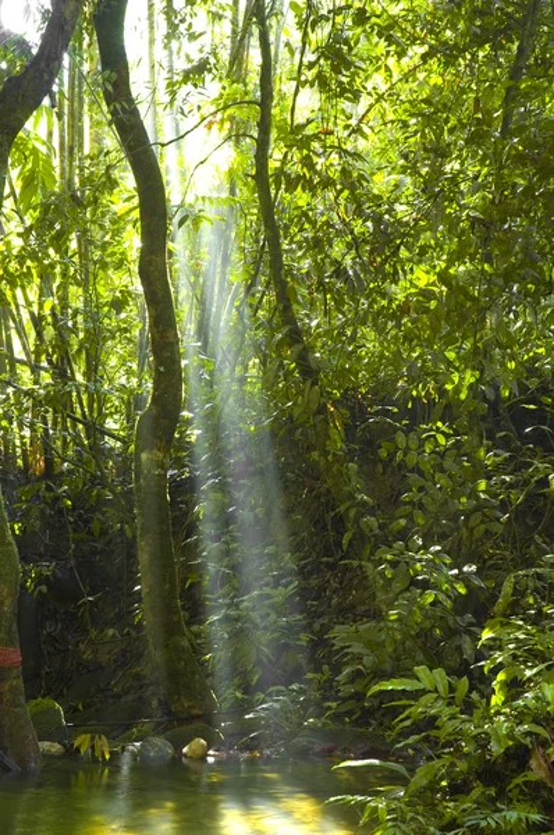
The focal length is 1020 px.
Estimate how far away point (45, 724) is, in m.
5.57
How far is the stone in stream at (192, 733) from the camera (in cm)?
530.1
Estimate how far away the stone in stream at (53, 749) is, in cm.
529.7
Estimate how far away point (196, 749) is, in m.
5.11
